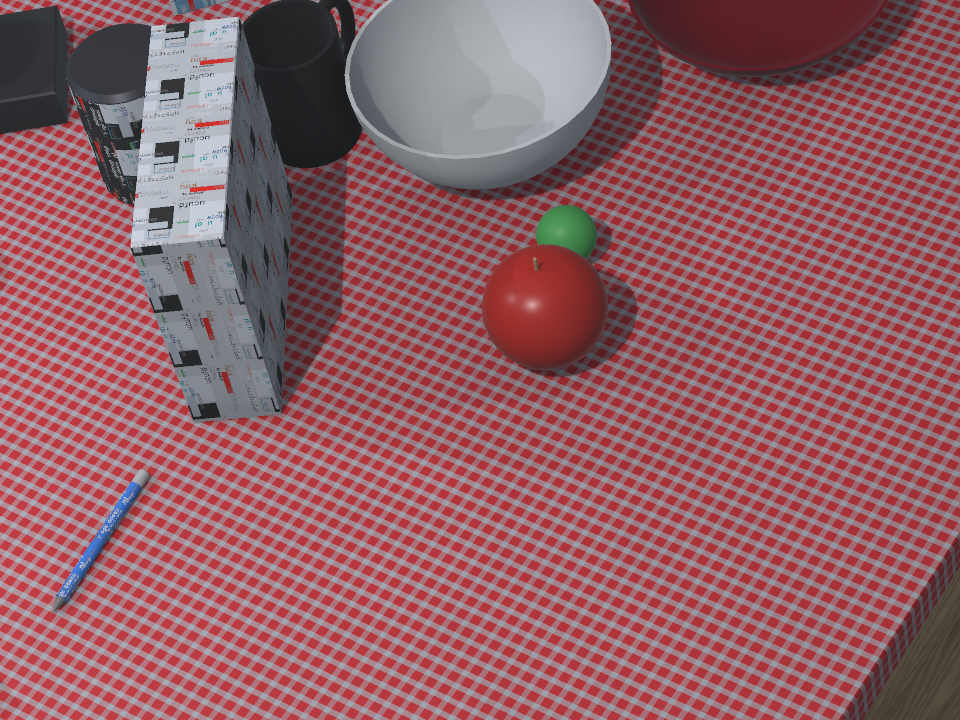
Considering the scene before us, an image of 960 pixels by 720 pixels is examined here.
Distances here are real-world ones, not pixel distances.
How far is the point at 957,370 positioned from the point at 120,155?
577 millimetres

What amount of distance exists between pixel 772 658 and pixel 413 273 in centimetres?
39.3

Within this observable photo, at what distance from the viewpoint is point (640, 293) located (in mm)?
2039

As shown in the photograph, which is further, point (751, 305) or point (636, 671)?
point (751, 305)

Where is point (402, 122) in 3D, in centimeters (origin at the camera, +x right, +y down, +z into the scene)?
(-5.3, -16.2, 214.3)

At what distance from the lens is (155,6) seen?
7.476ft

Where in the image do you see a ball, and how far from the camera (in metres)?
(568,229), 2.033 metres

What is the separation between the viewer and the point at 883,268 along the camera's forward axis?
2.021m

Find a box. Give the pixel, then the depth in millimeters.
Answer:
(213, 220), 1897 millimeters

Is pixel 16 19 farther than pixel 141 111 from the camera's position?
Yes

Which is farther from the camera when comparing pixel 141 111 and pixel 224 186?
pixel 141 111

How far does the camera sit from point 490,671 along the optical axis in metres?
1.872

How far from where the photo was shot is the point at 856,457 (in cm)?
193.0

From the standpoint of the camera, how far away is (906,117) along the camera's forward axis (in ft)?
6.889

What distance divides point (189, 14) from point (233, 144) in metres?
0.347

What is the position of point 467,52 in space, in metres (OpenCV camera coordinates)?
(-0.009, -0.212, 2.171)

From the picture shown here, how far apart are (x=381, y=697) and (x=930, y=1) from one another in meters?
0.648

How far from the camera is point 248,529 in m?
1.967

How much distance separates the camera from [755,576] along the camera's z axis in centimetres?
188.6
